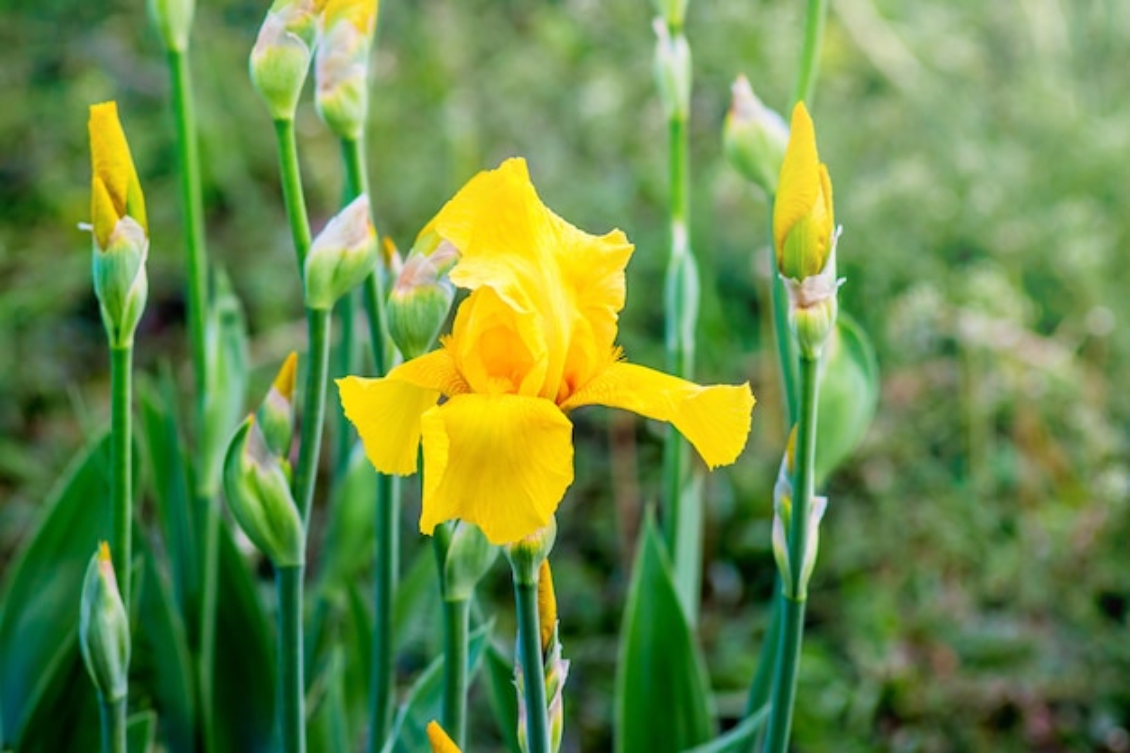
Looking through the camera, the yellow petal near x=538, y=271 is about 523 mm away.
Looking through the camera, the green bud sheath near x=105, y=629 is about 589 mm away.
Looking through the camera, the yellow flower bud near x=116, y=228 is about 572 mm away.
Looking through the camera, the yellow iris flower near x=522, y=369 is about 524 mm away.
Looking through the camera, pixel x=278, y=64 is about 594 mm away.
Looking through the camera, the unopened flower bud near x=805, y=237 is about 549 mm away.
